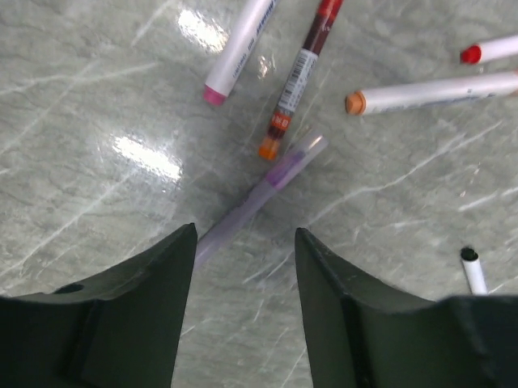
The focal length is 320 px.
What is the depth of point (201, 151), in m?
0.179
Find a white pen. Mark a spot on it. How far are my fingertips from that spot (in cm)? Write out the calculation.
Where the fingertips would meet: at (245, 233), depth ≈ 14.9 cm
White pen: at (490, 50), depth ≈ 16.5 cm
Ahead = object depth − fingertip depth = 16.5 − 14.9 = 1.6 cm
Right of the fingertips ≈ 12.8 cm
Down from the fingertips ≈ -9.4 cm
Straight-line distance = √(ahead² + right² + down²) = √(1.6² + 12.8² + (-9.4)²) = 16.0 cm
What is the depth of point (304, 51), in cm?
15.7
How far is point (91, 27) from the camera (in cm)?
15.3
